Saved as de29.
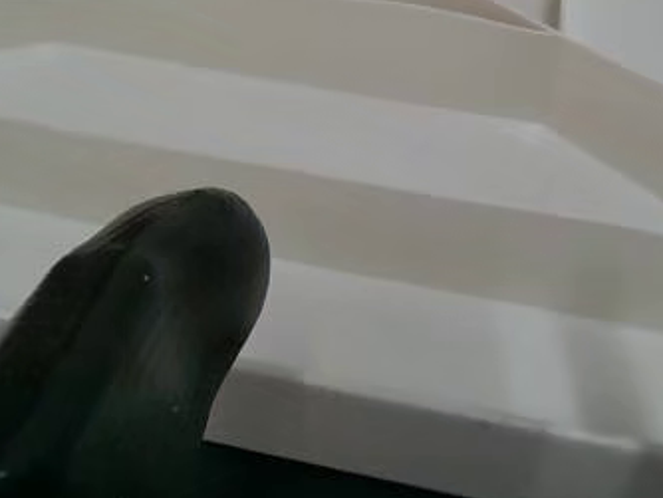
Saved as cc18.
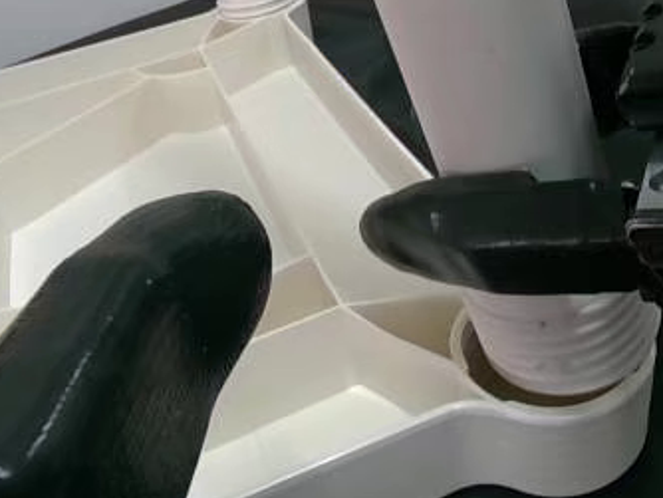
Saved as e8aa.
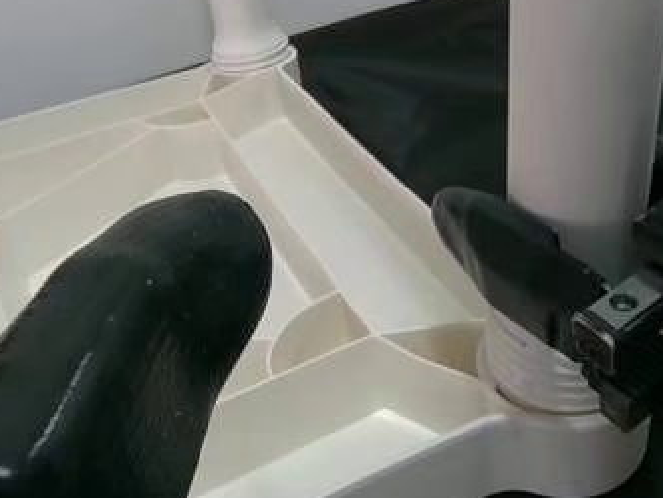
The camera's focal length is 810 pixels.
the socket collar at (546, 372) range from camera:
22 cm
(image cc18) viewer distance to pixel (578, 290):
16 cm
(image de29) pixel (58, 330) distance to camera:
7 cm
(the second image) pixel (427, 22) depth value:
15 cm
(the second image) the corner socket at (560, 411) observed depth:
21 cm
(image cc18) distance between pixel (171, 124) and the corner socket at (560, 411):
29 cm
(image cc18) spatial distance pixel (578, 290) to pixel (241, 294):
9 cm
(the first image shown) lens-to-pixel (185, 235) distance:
9 cm
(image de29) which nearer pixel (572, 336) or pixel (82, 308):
pixel (82, 308)
